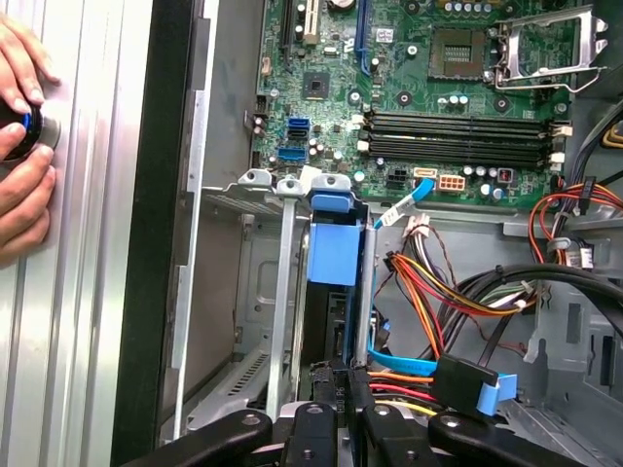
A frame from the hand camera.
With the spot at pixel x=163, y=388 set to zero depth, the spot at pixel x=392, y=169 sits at 0.140 m.
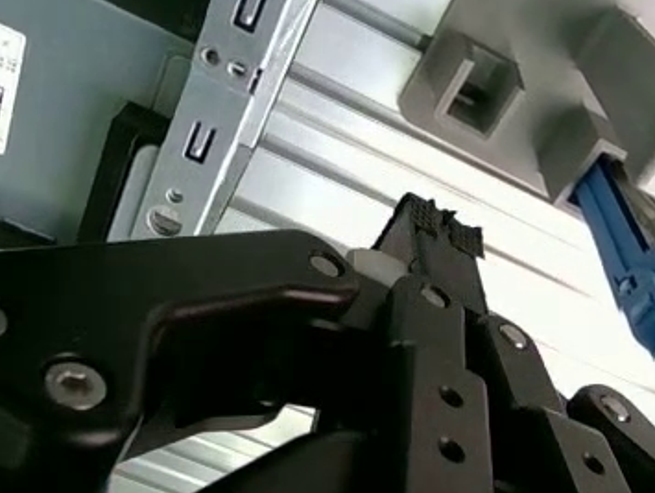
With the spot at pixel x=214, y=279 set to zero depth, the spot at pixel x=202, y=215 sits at 0.107 m.
